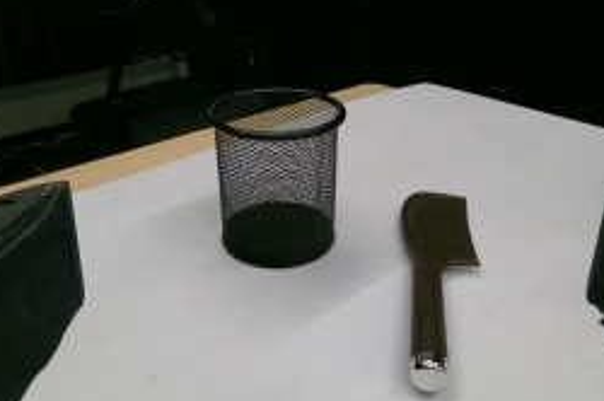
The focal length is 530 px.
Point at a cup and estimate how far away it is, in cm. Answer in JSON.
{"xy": [281, 221], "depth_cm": 34.0}
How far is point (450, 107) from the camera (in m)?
0.646
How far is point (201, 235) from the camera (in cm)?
39.3
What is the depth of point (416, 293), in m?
0.307
